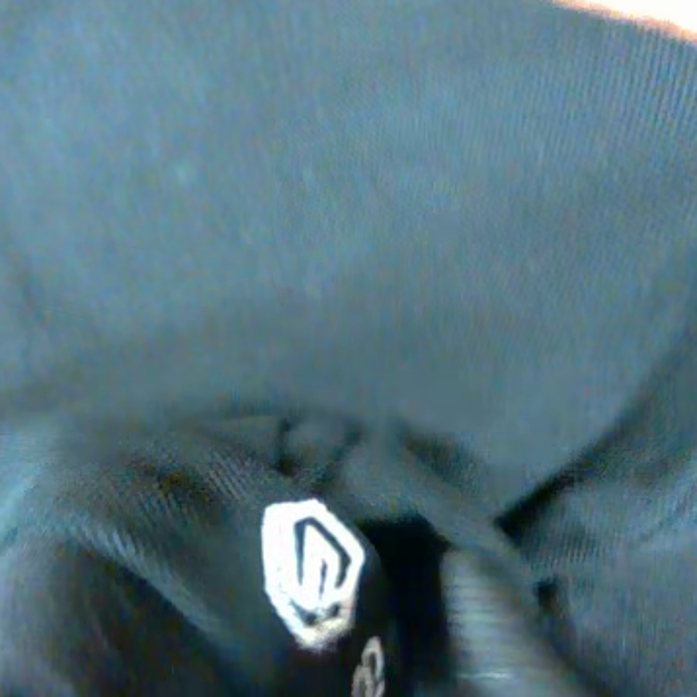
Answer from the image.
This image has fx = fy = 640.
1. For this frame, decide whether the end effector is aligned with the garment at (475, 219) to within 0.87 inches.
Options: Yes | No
No
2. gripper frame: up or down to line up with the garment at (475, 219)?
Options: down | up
up
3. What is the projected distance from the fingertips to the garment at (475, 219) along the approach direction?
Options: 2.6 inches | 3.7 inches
2.6 inches
